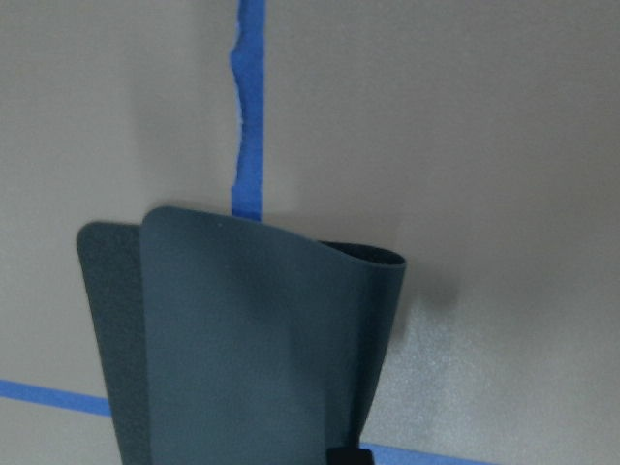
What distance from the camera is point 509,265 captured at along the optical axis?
0.140 metres

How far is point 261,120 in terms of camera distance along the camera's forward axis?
13.4 cm

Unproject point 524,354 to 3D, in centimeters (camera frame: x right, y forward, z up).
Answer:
(7.3, 15.2, -4.2)

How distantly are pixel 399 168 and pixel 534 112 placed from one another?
3.9cm

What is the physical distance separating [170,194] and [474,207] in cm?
9.7

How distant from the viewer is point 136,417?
18.8 centimetres

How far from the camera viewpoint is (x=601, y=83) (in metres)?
0.116

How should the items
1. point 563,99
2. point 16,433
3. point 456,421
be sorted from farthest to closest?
1. point 16,433
2. point 456,421
3. point 563,99

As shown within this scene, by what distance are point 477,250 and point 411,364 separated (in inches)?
1.96

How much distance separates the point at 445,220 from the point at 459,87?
0.128 ft

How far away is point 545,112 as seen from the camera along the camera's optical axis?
121 millimetres

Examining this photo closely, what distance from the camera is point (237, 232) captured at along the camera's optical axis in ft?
0.479

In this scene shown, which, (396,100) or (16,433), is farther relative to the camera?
(16,433)

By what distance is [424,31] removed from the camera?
0.387 ft

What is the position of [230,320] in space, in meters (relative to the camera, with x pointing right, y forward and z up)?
(-0.028, 0.155, -0.031)

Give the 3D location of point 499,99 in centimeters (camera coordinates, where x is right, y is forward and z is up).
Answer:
(5.2, 12.2, 3.6)

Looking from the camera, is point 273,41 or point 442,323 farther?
point 442,323

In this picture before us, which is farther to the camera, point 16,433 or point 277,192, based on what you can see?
point 16,433

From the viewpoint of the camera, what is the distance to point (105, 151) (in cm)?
14.7

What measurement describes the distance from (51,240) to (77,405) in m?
0.082

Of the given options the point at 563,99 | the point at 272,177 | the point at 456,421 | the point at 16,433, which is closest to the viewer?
the point at 563,99

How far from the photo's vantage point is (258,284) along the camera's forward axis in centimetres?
14.8

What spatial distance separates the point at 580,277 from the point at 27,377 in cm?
22.2
